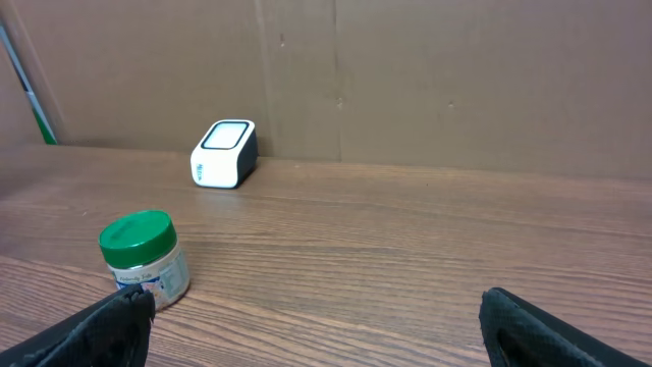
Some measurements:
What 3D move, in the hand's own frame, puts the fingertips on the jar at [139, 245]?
The gripper should go 16.8 cm left, 10.4 cm down and 17.4 cm forward.
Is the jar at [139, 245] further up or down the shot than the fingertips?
The jar at [139, 245] is further up in the shot.
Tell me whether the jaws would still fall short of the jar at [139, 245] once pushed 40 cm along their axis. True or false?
False
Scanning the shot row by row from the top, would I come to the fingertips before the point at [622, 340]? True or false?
True.
